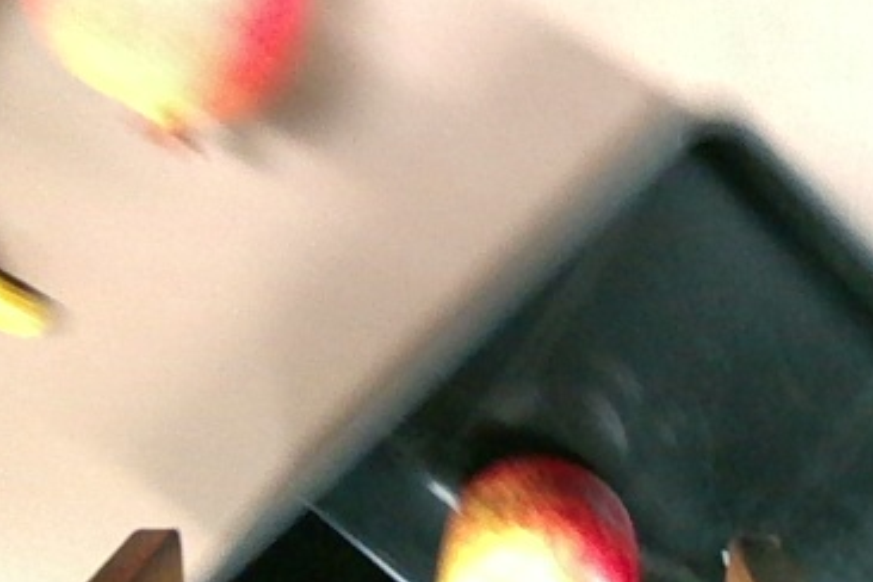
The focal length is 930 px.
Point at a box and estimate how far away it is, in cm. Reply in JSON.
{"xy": [867, 366], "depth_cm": 32.9}
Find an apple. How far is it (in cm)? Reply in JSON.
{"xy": [540, 573], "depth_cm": 29.2}
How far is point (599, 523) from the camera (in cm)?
30.7
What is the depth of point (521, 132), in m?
0.318
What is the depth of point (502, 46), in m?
0.311
